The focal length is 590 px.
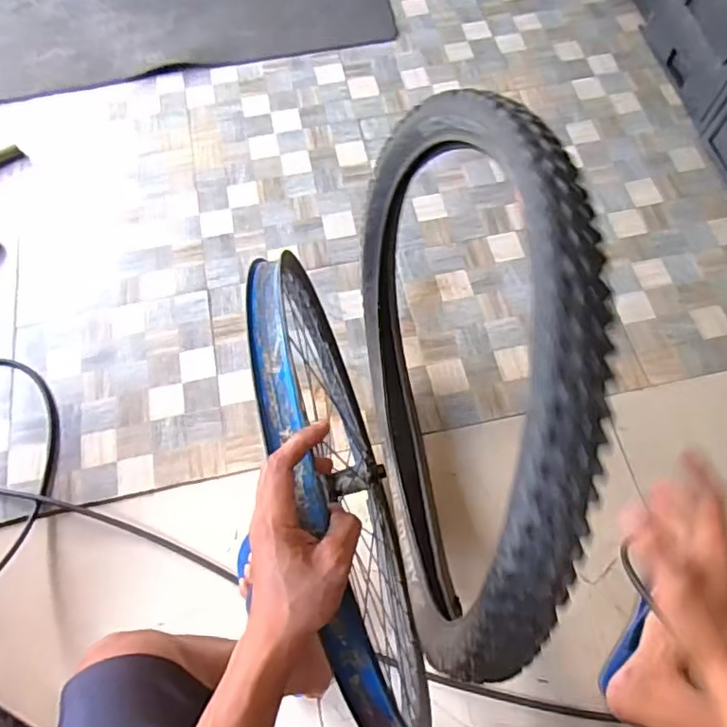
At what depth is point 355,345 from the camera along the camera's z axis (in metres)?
1.14

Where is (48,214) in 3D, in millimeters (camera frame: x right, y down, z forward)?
(-682, -323, 1274)

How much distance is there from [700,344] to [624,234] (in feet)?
0.94

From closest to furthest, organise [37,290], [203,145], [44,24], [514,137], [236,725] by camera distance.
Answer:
[236,725] < [514,137] < [37,290] < [203,145] < [44,24]

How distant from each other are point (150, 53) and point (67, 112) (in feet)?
0.80

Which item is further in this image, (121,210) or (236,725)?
(121,210)

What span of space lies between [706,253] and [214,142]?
42.84 inches

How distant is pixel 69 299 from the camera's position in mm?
1210

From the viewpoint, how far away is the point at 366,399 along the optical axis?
3.580ft

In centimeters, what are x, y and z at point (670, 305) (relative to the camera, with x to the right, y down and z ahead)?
(60.7, -11.5, 116.1)

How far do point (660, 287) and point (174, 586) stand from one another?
1056 mm

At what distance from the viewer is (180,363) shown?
1.13 m

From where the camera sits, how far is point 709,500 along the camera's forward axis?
0.46 m

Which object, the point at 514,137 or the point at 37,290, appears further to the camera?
the point at 37,290

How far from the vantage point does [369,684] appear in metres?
0.48

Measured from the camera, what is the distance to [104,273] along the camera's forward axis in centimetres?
125.5

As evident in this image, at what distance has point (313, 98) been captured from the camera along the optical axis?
1.40 metres

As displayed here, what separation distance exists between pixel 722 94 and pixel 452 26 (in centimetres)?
65.1

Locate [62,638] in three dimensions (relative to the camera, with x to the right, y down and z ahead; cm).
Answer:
(-47.7, 43.6, 93.2)

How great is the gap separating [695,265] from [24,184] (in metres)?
1.44

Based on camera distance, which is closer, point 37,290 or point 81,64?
point 37,290

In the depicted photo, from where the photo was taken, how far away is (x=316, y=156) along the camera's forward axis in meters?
1.33

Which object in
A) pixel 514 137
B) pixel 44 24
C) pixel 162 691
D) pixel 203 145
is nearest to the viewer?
pixel 162 691
